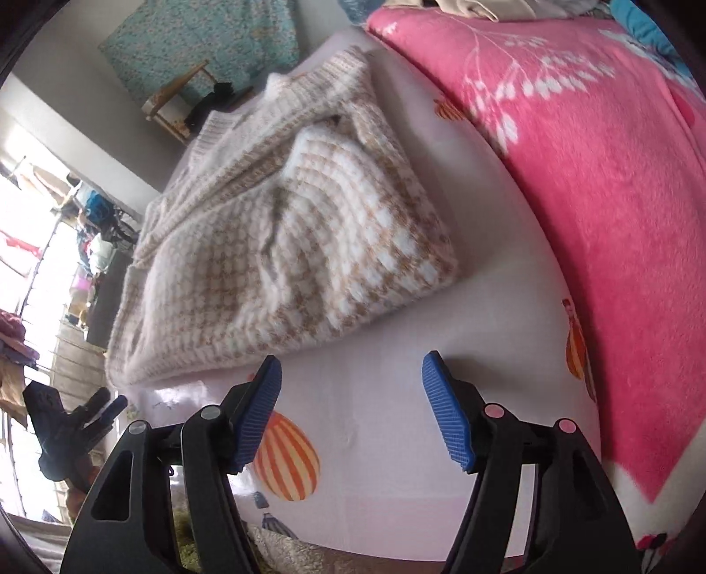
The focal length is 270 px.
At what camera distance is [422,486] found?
0.350 feet

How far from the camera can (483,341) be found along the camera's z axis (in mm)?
112

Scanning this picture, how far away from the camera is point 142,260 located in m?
0.319

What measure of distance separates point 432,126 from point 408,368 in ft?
0.545

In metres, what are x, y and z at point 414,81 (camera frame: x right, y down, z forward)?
(0.063, -0.206, 0.202)

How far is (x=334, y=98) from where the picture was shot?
0.223m

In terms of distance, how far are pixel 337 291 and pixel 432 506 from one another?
0.129m

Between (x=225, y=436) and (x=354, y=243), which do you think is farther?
(x=354, y=243)

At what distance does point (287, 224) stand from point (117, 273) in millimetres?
1496

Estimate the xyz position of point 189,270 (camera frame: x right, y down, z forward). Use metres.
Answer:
(-0.138, -0.018, 0.205)

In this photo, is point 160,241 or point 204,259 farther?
point 160,241

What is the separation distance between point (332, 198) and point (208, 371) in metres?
0.176

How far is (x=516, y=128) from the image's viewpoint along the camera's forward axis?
0.131 metres

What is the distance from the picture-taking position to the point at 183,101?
3.900 ft

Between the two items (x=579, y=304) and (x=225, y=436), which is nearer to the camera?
(x=225, y=436)

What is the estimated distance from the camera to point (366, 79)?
8.24 inches

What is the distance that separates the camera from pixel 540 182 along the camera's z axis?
12.1cm
